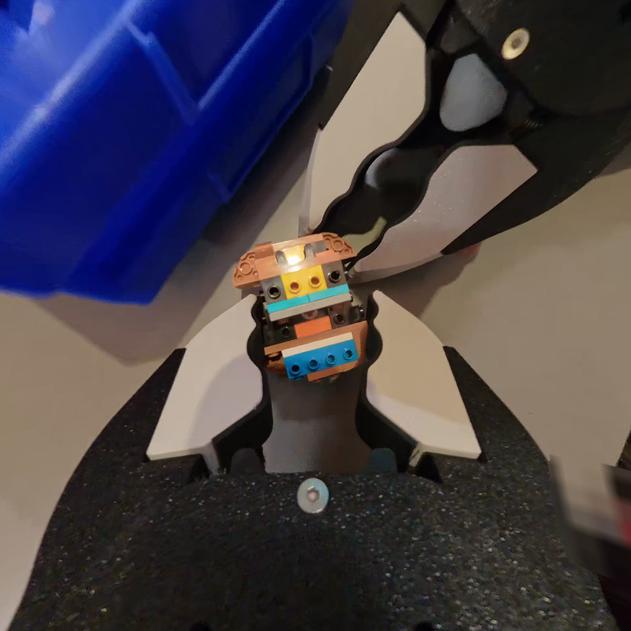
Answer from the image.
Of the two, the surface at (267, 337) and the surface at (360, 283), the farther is the surface at (360, 283).
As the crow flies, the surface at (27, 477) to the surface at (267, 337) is 15 cm.
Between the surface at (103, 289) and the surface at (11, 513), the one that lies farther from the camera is the surface at (11, 513).
